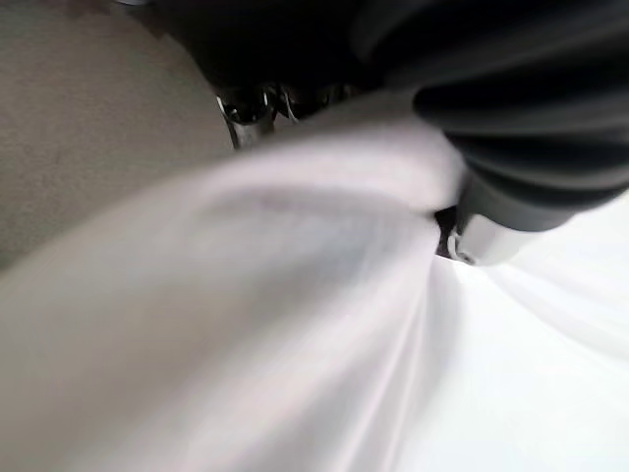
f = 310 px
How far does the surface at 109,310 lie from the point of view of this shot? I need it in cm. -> 12.6 centimetres
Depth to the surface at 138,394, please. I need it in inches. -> 4.9 inches
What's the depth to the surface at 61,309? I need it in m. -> 0.123 metres
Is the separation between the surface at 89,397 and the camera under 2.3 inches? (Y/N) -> N
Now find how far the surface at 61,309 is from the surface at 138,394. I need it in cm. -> 4.6 centimetres
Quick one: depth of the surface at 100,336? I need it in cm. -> 12.5 centimetres
